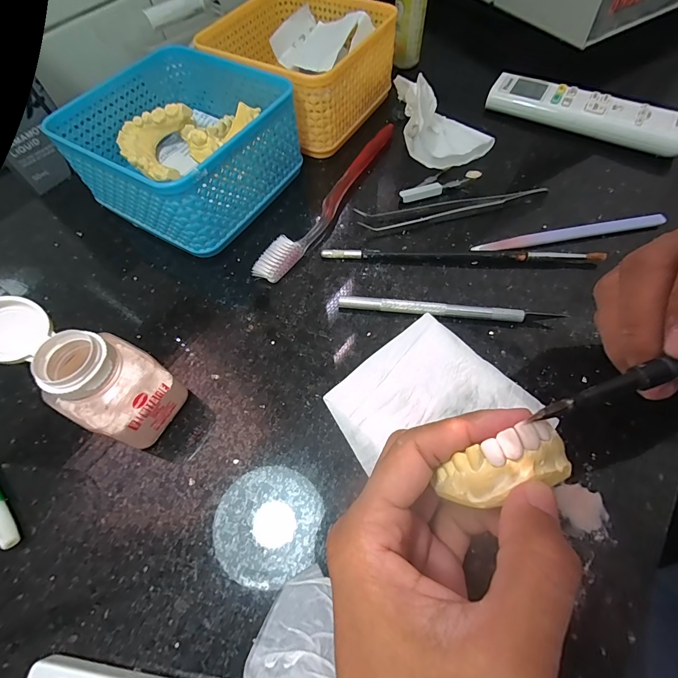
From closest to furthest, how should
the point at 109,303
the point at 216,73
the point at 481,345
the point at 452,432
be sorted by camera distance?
the point at 452,432
the point at 481,345
the point at 109,303
the point at 216,73

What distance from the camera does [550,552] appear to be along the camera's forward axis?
0.323 ft

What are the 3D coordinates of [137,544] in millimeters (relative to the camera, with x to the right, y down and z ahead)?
(-98, 100, 175)

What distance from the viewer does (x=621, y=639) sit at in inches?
5.97

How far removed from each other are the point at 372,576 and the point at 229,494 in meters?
0.097

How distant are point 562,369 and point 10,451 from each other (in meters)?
0.316

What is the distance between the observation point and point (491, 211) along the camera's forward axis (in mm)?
268

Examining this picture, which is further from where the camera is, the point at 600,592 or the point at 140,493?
the point at 140,493

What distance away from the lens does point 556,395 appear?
202 millimetres

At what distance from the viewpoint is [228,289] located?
248 mm

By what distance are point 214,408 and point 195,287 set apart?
0.091m

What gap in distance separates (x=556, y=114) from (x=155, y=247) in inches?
14.77

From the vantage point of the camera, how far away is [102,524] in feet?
0.590

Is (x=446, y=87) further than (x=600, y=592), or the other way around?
(x=446, y=87)

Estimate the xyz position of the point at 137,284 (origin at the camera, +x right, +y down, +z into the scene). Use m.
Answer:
(-0.142, -0.039, 0.252)

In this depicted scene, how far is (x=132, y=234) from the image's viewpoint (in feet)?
0.895

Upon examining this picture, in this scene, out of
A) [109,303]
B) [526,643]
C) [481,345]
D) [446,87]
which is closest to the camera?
[526,643]

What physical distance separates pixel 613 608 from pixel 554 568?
0.337ft

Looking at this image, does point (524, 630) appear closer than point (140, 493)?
Yes

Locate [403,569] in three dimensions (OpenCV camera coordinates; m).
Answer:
(0.021, 0.075, 0.117)

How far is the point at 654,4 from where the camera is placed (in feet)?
1.246

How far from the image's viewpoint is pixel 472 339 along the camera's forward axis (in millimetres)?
222

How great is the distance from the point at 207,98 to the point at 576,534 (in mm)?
397
